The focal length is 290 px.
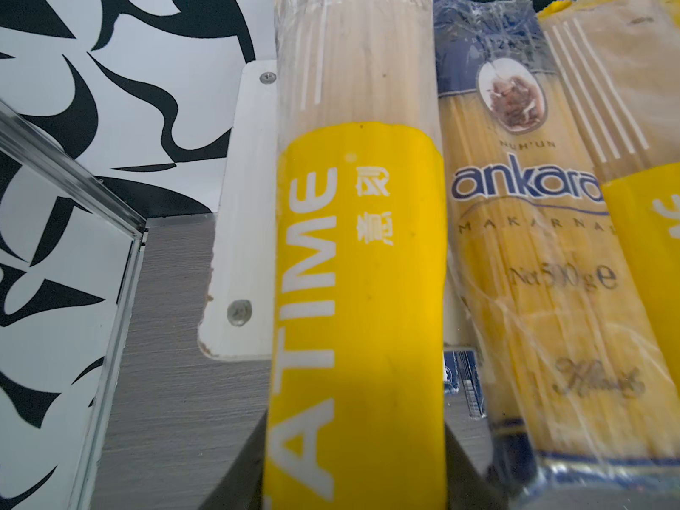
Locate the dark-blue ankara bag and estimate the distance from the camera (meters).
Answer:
[539,264], 0.116 meters

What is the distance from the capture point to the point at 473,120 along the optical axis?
14.9 centimetres

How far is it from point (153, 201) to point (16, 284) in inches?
8.73

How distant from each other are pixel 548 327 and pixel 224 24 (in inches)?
15.02

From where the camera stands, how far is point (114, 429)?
17.47 inches

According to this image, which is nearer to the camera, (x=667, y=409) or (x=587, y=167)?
(x=667, y=409)

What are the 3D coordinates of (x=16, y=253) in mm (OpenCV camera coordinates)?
(-439, -3, 406)

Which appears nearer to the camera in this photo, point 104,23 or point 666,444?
point 666,444

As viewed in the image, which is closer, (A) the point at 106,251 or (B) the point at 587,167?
(B) the point at 587,167

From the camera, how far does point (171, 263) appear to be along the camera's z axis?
54.0 centimetres

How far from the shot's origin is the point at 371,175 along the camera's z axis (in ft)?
0.24

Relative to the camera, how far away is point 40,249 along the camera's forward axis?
17.16 inches

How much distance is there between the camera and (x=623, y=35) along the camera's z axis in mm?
166

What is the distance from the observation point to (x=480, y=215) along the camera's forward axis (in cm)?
12.8

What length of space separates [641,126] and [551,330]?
0.12 meters

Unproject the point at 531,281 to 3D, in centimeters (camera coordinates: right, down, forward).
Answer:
(7.7, 1.0, 11.3)

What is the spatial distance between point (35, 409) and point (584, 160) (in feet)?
2.16

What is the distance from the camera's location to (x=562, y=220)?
123 millimetres

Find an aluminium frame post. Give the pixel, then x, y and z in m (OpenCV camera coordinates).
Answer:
(41, 145), at (-0.420, -0.144, 0.413)

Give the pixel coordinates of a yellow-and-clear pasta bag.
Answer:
[355, 264]
